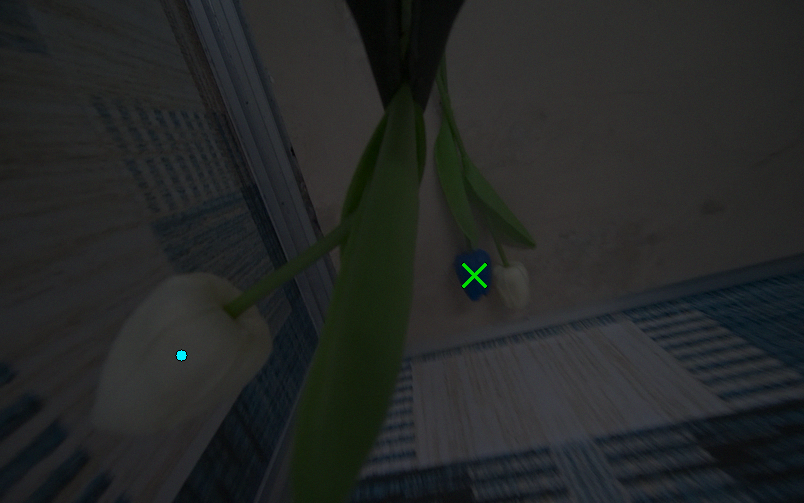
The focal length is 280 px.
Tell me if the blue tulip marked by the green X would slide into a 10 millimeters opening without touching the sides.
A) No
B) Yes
A

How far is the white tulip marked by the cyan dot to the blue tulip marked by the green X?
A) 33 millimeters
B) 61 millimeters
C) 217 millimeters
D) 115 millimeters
C

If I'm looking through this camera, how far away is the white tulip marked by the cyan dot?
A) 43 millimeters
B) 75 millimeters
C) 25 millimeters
B

